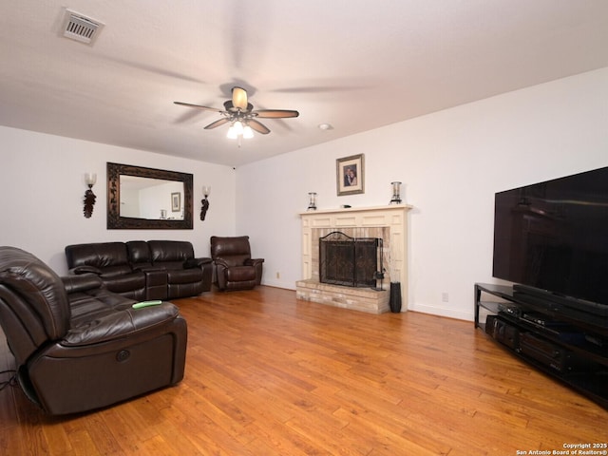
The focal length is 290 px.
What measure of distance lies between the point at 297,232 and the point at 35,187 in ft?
13.7

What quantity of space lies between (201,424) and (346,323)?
6.99ft

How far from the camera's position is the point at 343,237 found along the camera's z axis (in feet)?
15.5

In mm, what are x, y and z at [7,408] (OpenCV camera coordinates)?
(-1856, 1125, 1838)

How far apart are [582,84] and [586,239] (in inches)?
69.7

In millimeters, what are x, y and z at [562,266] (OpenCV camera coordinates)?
(2021, 300, 2295)

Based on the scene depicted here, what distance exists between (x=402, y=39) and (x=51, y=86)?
137 inches

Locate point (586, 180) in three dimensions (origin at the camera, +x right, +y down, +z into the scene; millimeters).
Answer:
(2039, -339, 2121)

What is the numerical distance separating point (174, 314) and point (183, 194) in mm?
4554

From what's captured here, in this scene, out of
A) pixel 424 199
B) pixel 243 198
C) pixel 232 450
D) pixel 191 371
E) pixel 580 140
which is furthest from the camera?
pixel 243 198

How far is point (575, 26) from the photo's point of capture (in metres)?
2.18

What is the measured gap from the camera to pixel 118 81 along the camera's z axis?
293 cm

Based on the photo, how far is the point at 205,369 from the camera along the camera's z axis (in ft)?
7.80

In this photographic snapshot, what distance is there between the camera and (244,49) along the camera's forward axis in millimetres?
2412

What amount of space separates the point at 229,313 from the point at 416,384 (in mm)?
2577

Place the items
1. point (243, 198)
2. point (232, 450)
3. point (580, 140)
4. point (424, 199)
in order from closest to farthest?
point (232, 450) → point (580, 140) → point (424, 199) → point (243, 198)

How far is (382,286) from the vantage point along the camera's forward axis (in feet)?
13.9

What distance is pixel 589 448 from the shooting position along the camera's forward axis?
4.91ft

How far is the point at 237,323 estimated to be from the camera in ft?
11.6

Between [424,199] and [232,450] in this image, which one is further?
[424,199]

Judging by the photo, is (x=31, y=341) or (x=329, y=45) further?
(x=329, y=45)

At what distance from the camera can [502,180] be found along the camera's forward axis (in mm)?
3311

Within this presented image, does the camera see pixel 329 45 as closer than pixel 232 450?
No
